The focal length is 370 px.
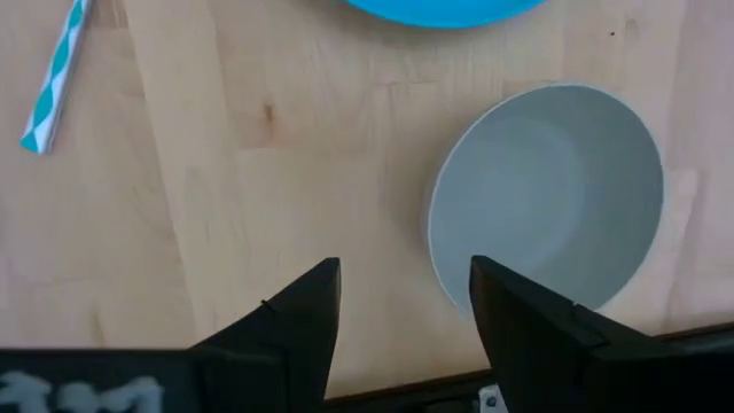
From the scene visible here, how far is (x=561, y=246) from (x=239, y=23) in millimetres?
261

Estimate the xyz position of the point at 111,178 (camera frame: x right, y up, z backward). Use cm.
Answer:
(-15.3, 1.8, -21.8)

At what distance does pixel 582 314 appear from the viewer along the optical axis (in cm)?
6.9

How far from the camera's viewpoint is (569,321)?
0.215ft

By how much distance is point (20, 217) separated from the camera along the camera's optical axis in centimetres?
21.4

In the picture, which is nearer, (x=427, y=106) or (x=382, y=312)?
(x=427, y=106)

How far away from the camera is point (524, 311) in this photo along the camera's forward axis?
0.074 metres

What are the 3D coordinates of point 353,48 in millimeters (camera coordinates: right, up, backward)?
(-9, 98, -227)

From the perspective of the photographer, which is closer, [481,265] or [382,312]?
[481,265]

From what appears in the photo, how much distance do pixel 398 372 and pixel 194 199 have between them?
0.197 meters

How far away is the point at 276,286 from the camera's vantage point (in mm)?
253

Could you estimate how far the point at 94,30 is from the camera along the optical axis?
7.84 inches

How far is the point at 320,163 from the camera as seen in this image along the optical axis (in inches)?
9.42

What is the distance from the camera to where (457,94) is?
0.245 m

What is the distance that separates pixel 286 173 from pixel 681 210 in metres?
0.320

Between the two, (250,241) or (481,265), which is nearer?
(481,265)

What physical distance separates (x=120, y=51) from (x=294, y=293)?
20.4 centimetres

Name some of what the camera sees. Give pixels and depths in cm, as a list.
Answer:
- small ceramic-looking bowl (548, 197): 27.7 cm
